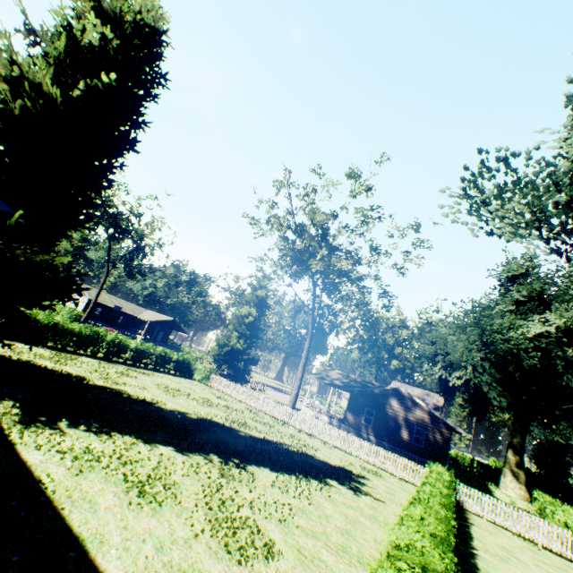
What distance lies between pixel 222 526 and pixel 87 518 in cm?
299

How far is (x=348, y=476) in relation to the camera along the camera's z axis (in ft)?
51.6

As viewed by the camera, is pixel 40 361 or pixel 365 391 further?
pixel 365 391

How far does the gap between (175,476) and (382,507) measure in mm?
9630

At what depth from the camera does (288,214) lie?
26766mm

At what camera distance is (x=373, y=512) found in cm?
1178

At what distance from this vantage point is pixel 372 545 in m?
8.95

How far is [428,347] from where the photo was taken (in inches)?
1389

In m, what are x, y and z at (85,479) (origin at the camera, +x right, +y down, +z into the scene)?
(-4.88, 4.69, 6.96)

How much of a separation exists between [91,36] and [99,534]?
58.8 feet

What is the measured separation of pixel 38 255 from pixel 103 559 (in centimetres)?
1544

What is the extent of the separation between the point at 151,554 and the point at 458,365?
116ft

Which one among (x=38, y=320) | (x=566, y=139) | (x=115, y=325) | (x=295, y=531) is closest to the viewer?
(x=295, y=531)

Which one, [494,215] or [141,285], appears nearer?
[494,215]

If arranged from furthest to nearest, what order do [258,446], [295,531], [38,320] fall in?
[38,320]
[258,446]
[295,531]

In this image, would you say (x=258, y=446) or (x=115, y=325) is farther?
(x=115, y=325)

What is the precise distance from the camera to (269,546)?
6.97m

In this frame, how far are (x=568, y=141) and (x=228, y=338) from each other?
3521 centimetres

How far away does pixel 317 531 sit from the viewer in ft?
28.1

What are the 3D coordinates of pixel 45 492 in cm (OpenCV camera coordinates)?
(-506, 433, 601)

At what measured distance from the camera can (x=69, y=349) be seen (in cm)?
2247

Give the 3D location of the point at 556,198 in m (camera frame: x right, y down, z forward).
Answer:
(10.98, -3.59, 11.65)

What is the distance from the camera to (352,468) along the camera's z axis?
17828mm
